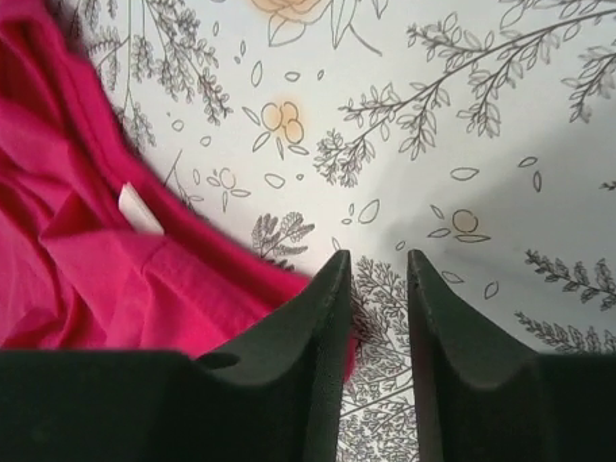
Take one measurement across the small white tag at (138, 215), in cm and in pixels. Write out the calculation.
Real size ≈ 2.1 cm
Endpoints: (121, 191), (151, 233)
Size in the image = sqrt((151 - 121)^2 + (233 - 191)^2) = 52 px
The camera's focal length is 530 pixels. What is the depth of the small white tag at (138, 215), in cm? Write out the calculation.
Distance = focal length * real size / size in the image = 530 * 2.1 / 52 = 21.4 cm
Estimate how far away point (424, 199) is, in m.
0.152
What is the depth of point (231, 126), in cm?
18.4
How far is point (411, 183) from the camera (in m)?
0.152
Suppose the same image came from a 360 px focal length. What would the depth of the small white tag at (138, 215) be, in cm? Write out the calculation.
Distance = focal length * real size / size in the image = 360 * 2.1 / 52 = 14.5 cm
